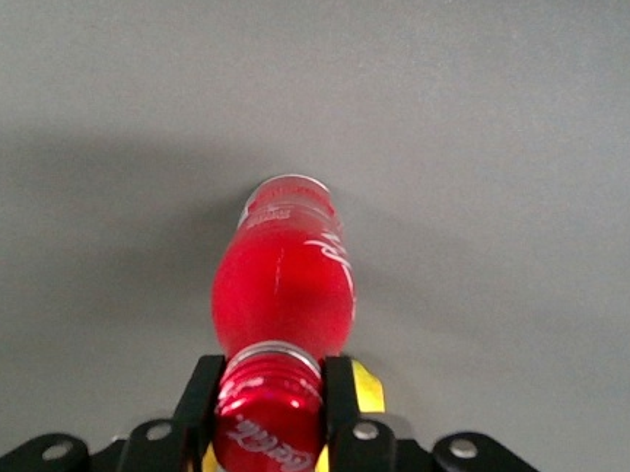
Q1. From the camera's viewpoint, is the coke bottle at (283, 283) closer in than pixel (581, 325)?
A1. Yes

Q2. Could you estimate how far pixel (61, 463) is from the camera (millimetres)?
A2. 103mm

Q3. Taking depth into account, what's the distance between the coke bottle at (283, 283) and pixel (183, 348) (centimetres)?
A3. 16.7cm

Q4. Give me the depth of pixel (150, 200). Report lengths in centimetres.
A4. 28.4cm

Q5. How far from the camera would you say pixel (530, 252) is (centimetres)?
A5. 30.2cm

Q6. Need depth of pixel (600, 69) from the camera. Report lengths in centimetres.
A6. 27.5cm

